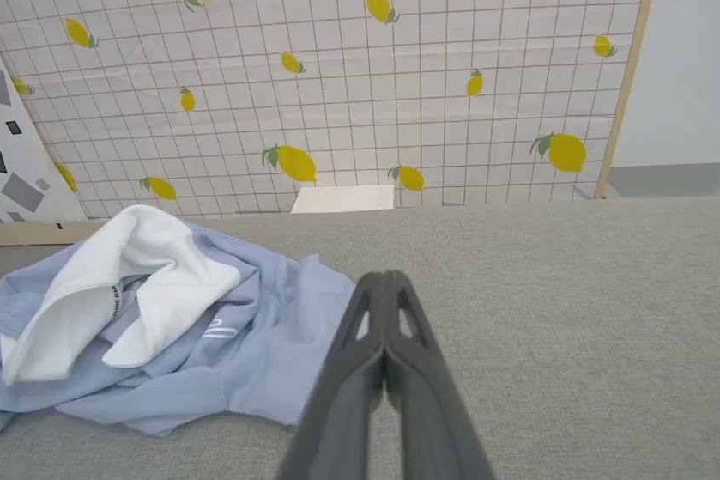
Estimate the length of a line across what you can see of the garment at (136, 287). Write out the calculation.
Physical size ≈ 15.2 cm
Opposite edges: (131, 207), (146, 432)
Size in pixels = √((146 - 131)² + (432 - 207)²) = 225 px
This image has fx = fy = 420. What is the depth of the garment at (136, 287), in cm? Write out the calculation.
Depth = focal length × physical size / size in pixels = 420 × 15.2 / 225 = 28.4 cm
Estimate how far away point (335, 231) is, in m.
0.42
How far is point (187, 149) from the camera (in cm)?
92.7
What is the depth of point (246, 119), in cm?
87.9
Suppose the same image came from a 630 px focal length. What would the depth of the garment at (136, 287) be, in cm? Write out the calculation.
Depth = focal length × physical size / size in pixels = 630 × 15.2 / 225 = 42.6 cm
